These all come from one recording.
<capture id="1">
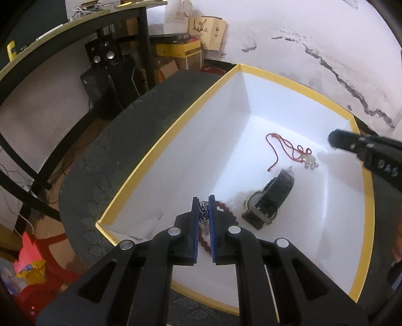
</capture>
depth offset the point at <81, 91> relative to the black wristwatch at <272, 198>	23 in.
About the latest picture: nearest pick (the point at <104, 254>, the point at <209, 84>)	The point at <104, 254>.
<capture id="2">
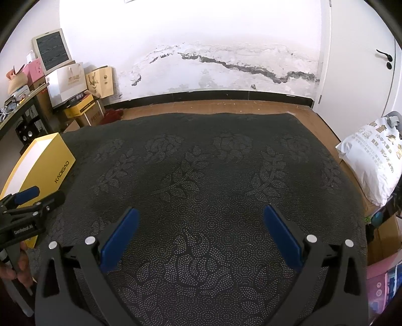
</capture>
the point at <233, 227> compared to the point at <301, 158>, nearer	The point at <233, 227>.
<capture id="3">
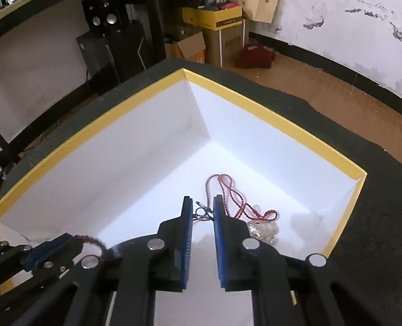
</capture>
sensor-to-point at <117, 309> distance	2 in.
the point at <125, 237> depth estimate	9 in.
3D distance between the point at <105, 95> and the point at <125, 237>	13 in.
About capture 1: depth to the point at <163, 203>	7 in.
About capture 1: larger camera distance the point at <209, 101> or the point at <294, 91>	The point at <294, 91>.
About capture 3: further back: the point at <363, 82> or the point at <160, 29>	The point at <363, 82>.
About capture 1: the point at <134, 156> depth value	10 in.
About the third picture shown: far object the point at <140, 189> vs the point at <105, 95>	The point at <105, 95>.
